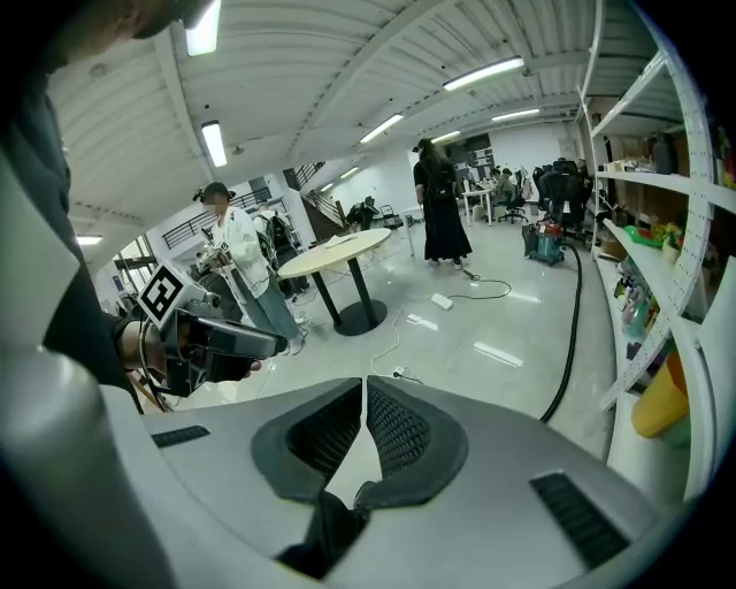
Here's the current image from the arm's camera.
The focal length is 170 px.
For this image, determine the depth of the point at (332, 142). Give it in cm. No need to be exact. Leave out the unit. 344
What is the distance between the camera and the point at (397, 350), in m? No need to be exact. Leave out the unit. 1.27
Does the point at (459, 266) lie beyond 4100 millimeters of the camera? No
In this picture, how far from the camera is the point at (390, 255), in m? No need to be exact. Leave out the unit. 3.24
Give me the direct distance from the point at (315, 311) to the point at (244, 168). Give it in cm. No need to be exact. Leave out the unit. 369
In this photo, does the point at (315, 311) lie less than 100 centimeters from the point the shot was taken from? No
